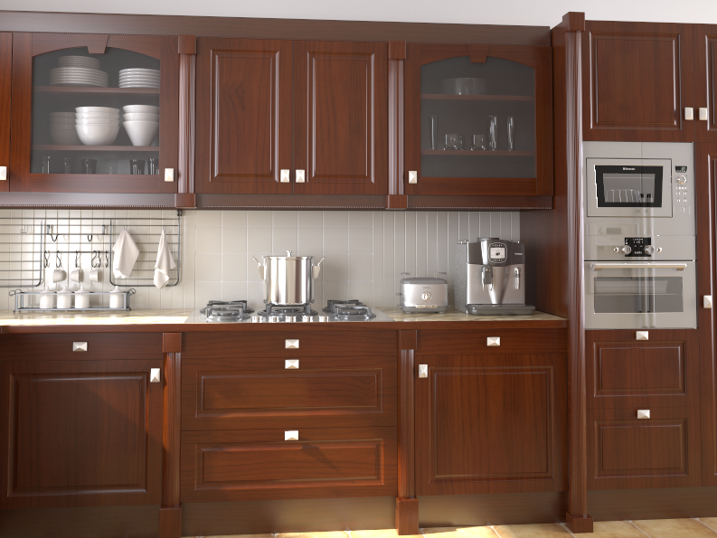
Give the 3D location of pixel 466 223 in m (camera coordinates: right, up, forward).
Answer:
(0.51, 0.22, 3.78)

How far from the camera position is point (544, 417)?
10.7ft

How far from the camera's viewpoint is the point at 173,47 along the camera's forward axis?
3121 millimetres

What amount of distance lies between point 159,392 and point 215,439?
0.28 m

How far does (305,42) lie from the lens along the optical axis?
319 cm

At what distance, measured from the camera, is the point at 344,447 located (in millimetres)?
3166

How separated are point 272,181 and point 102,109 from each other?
2.39 feet

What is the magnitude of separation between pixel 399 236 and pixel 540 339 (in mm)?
846

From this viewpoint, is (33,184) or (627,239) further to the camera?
(627,239)

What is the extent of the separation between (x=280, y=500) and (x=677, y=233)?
6.29 ft

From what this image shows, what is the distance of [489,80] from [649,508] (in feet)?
6.08

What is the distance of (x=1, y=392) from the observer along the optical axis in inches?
118

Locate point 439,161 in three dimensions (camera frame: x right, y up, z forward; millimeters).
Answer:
(336, 445, 3285)

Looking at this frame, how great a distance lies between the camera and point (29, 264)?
3.53 meters

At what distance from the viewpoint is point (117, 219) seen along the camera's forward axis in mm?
3545

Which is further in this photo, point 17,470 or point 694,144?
point 694,144

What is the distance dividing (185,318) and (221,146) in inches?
27.5

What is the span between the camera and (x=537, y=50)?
130 inches

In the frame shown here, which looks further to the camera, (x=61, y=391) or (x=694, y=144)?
(x=694, y=144)

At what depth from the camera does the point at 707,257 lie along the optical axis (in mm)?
3322

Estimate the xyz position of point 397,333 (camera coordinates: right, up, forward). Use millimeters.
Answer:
(151, -248, 3171)
